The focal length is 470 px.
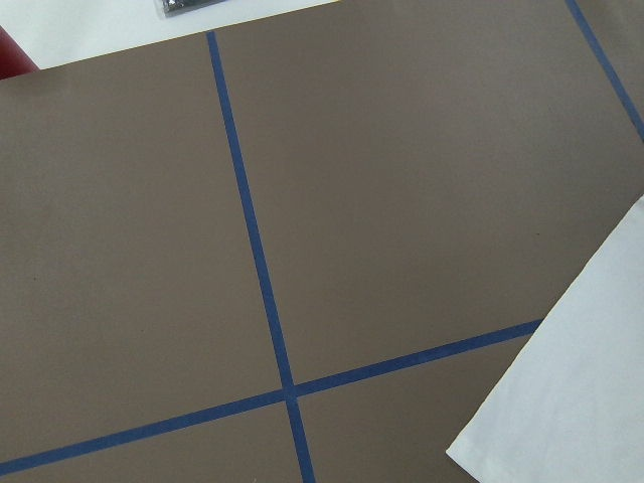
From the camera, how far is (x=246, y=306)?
425 mm

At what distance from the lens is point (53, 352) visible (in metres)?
0.417

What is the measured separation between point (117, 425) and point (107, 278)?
131 mm

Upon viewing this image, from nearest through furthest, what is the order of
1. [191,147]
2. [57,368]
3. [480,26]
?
[57,368], [191,147], [480,26]

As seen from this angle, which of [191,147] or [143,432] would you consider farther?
[191,147]

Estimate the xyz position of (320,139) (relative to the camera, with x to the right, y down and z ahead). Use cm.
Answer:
(-0.2, -10.7, 47.5)

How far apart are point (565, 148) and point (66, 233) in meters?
0.495

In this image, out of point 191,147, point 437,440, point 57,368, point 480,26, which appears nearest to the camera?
point 437,440

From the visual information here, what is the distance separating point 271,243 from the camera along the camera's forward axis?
44.3 cm

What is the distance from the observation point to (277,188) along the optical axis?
0.460m

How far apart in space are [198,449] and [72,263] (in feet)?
0.688

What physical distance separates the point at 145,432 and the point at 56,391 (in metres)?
0.088

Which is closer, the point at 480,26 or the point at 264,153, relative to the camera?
the point at 264,153

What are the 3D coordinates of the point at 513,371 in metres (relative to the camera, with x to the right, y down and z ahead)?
(0.163, 0.109, 0.399)

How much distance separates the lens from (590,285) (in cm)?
42.0

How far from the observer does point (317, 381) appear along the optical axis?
1.319 ft

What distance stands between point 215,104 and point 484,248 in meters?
0.308

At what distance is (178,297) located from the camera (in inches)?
16.90

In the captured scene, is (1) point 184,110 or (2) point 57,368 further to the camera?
(1) point 184,110

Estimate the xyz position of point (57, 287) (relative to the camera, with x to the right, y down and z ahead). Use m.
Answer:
(-0.247, 0.040, 0.436)

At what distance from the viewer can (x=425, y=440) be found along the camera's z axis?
38.5cm

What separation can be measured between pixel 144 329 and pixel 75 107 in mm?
257

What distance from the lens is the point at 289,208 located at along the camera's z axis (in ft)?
1.486
